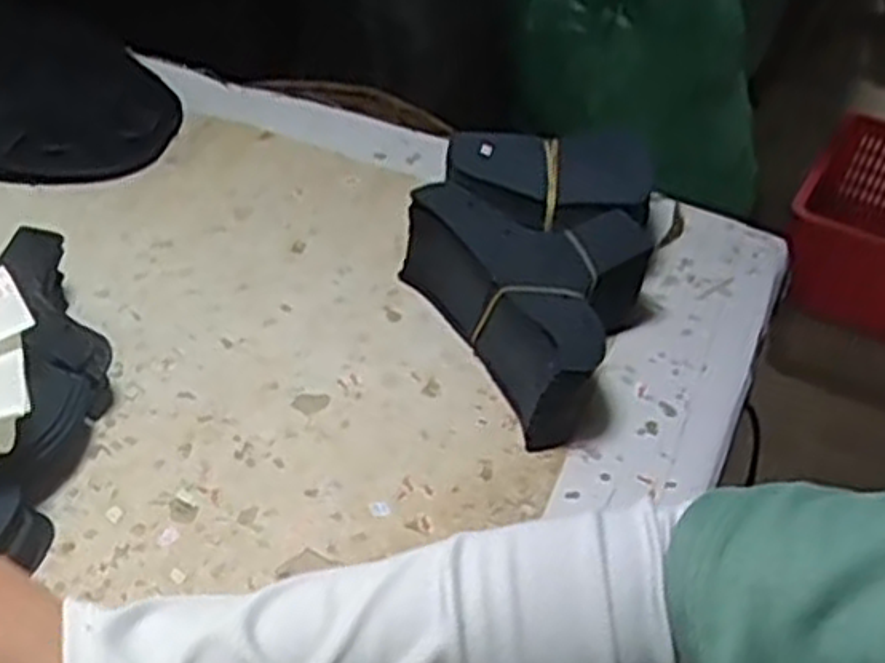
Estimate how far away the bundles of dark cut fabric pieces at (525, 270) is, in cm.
53.4
